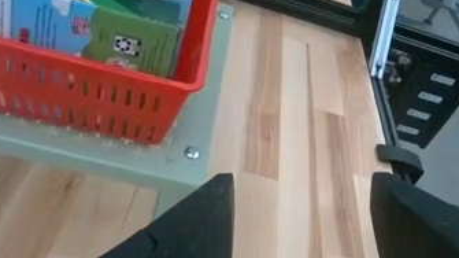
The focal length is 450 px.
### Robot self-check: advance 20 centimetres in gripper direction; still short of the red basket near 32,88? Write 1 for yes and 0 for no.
0

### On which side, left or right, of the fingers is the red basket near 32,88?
left

